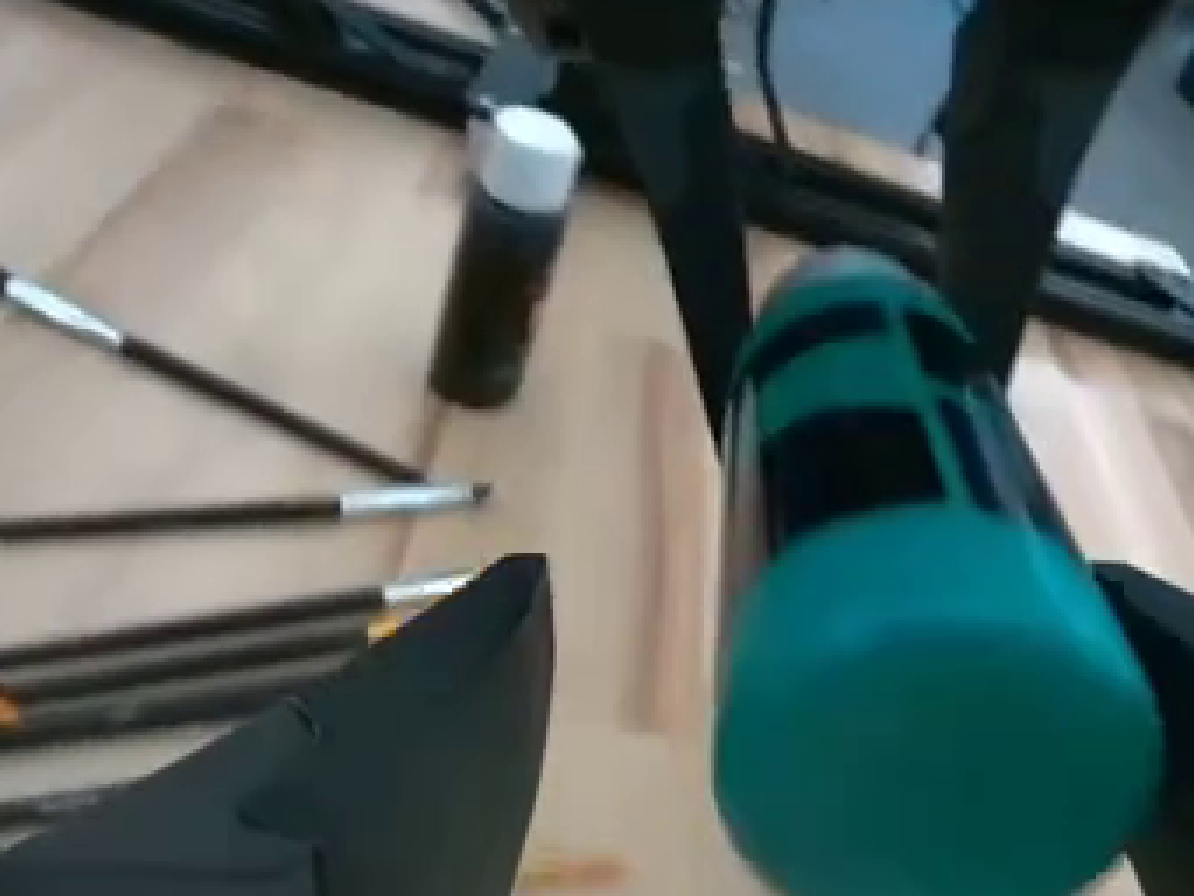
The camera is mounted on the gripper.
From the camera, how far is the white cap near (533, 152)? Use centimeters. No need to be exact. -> 34 cm
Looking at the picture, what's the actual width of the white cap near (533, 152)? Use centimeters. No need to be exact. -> 3 cm
